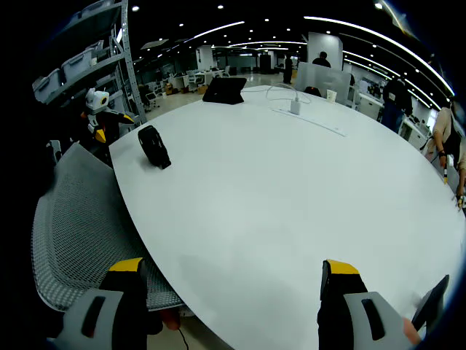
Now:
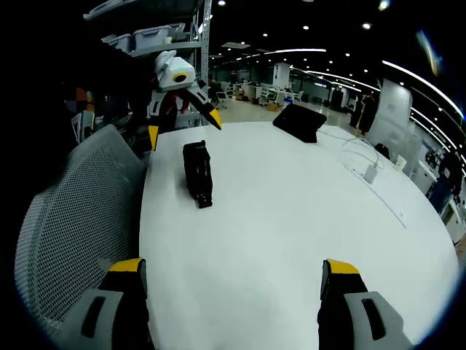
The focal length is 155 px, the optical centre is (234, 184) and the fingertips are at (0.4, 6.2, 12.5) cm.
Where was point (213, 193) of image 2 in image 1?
[168, 155]
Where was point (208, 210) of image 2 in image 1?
[170, 168]
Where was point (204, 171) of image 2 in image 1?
[158, 142]
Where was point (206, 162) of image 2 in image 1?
[157, 135]
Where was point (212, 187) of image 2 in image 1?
[167, 152]
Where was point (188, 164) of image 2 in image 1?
[144, 142]
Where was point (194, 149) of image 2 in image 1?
[145, 130]
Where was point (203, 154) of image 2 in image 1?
[153, 131]
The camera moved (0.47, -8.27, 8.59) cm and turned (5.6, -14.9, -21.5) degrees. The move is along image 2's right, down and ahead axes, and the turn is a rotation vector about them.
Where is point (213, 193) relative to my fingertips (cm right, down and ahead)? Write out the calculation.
Match in image 1: (168, 155)
Lens distortion: too large to triangulate
Estimated depth ≈ 29.3 cm
Right of the camera ≈ -4.1 cm
Down from the camera ≈ 1.6 cm
Offset = (right, down, depth) - fingertips = (-4.1, 1.6, 29.3) - (0.4, 6.2, 12.5) = (-4.5, -4.6, 16.8) cm
Between the fingers? no
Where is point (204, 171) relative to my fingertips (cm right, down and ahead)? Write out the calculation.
Match in image 1: (158, 142)
Lens distortion: too large to triangulate
Estimated depth ≈ 27.8 cm
Right of the camera = (x - centre x) * depth / focal length = (204 - 234) * 27.8 / 155 = -5.4 cm
Down from the camera = (y - centre y) * depth / focal length = (171 - 184) * 27.8 / 155 = -2.3 cm
Offset = (right, down, depth) - fingertips = (-5.4, -2.3, 27.8) - (0.4, 6.2, 12.5) = (-5.8, -8.5, 15.3) cm
Between the fingers? no
